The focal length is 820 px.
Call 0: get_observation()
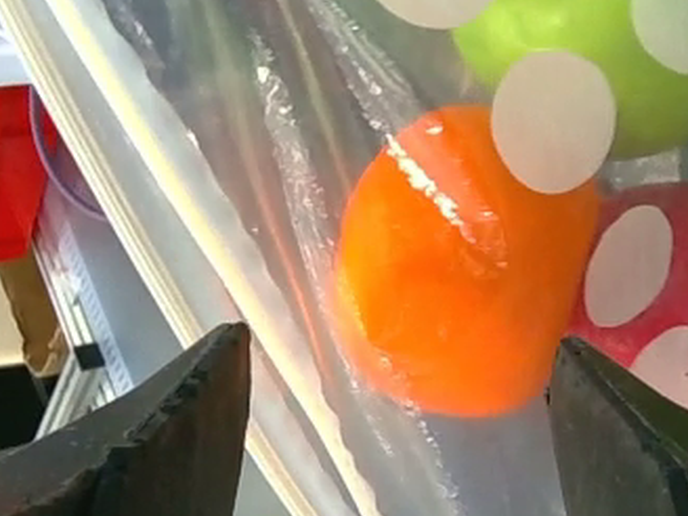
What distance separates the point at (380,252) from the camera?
Approximately 16.1 centimetres.
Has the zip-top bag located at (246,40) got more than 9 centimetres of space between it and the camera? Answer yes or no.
Yes.
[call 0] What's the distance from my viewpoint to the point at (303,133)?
Approximately 15.6 centimetres.
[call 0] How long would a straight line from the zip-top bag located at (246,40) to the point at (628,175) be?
That's roughly 8.8 centimetres.
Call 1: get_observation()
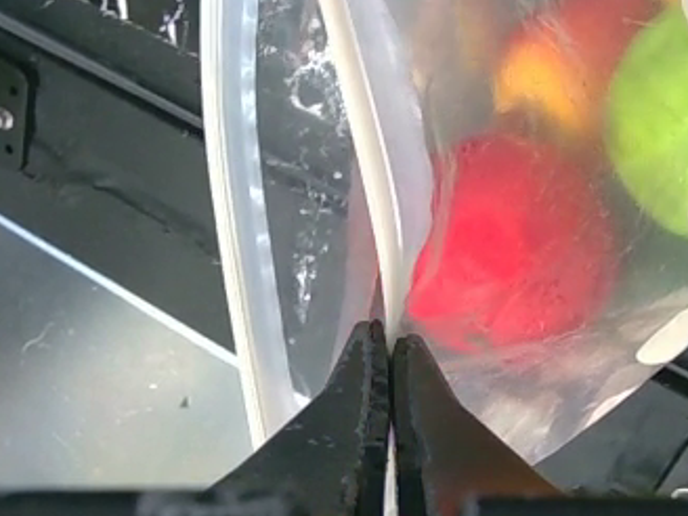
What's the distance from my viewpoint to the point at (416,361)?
Its depth is about 12.5 centimetres.
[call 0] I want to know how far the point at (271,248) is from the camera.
Approximately 15.4 centimetres.
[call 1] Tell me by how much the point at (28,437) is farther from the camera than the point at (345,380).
My estimate is 52.1 centimetres.
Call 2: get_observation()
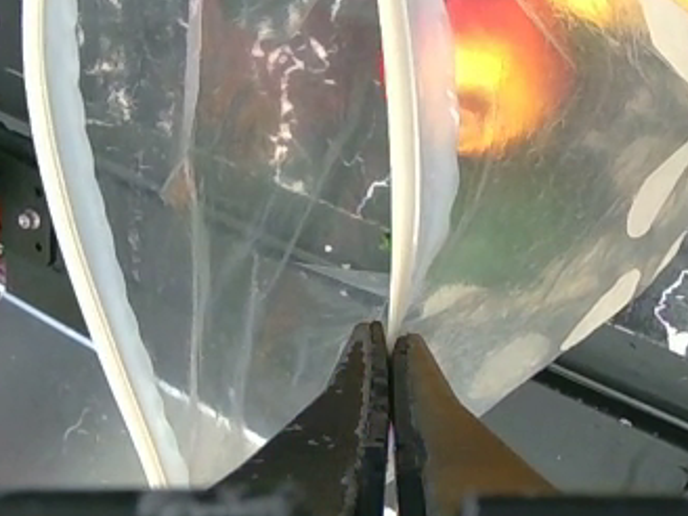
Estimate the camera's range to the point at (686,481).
About 36.9 centimetres.
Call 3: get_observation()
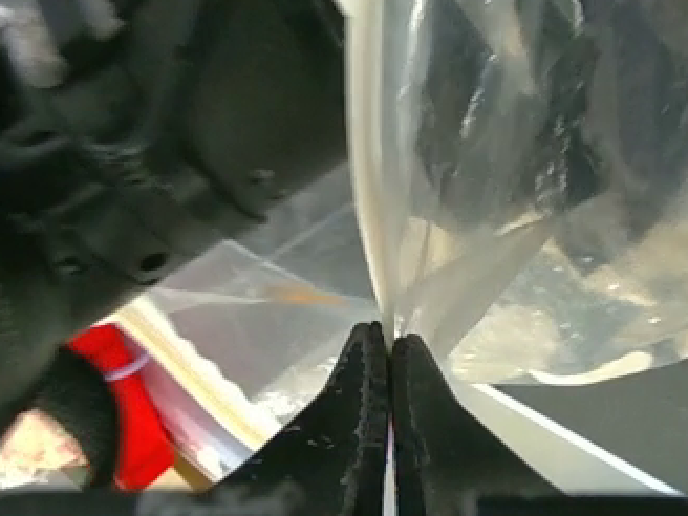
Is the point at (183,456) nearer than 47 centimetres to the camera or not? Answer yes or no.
No.
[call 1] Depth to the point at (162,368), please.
53.7 centimetres.
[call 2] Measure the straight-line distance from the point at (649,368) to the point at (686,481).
Somewhere around 5.5 centimetres.
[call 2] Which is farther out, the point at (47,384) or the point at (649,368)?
I think the point at (47,384).
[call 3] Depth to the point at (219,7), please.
13.4 centimetres or so.
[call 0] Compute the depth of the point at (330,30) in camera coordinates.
I'd say 15.6 centimetres.
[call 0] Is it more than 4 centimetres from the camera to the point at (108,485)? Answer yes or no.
Yes.
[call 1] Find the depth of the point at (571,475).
Depth: 41.7 centimetres.
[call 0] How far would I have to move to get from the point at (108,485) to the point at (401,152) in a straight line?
Roughly 9.2 centimetres in a straight line.
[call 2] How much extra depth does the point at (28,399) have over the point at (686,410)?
27.2 centimetres.
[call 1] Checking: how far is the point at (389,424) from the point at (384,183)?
Around 3.8 centimetres, point to point.
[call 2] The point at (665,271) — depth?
34.5 centimetres.
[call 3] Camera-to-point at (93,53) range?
Looks like 13.9 centimetres.
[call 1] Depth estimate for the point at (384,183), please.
Close to 12.5 centimetres.
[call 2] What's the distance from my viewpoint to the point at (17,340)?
It's roughly 62.4 centimetres from the lens.
